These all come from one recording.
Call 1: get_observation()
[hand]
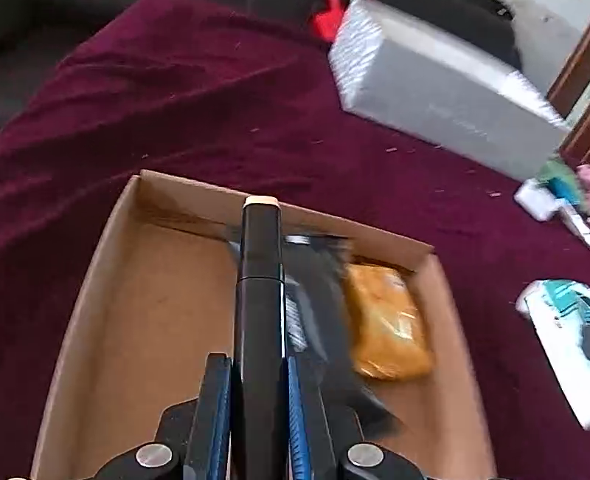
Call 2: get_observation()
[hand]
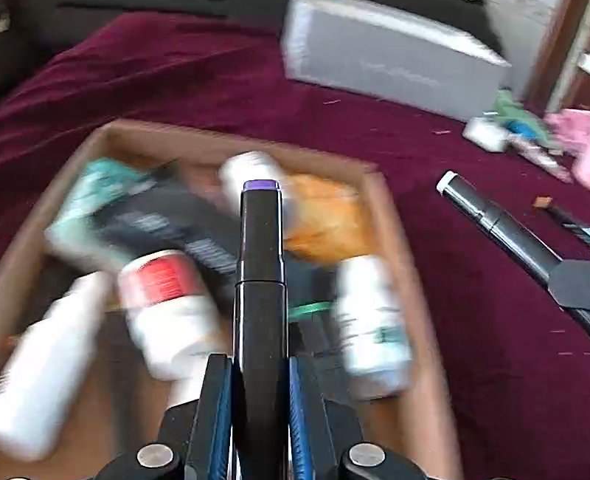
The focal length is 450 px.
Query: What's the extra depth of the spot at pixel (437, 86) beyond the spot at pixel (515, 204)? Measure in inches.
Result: Roughly 4.2 inches.
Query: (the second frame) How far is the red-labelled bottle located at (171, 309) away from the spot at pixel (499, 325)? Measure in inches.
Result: That's roughly 8.9 inches.
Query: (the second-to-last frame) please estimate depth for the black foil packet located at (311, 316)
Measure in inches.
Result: Around 8.6 inches.
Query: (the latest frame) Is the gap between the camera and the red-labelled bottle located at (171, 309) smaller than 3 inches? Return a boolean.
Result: false
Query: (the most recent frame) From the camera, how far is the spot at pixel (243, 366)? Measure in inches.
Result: Around 4.3 inches.
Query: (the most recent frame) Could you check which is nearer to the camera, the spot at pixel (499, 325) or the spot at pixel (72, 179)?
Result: Looks like the spot at pixel (72, 179).
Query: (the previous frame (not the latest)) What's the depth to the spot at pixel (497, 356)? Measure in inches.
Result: The spot at pixel (497, 356) sits about 12.3 inches away.
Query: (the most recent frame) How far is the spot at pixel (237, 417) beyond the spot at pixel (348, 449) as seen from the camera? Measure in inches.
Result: 1.1 inches behind.
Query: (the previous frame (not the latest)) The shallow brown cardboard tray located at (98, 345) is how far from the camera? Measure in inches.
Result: Depth: 7.8 inches.
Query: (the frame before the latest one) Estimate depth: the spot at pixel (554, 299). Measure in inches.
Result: I'd say 13.3 inches.
